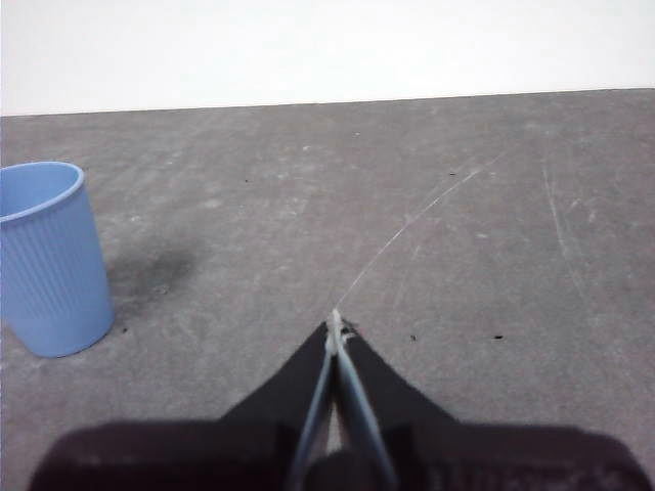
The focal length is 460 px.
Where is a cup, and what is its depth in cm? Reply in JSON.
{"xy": [55, 301], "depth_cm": 27.2}
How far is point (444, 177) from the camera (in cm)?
48.4
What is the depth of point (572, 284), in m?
0.328
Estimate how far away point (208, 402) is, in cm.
26.3
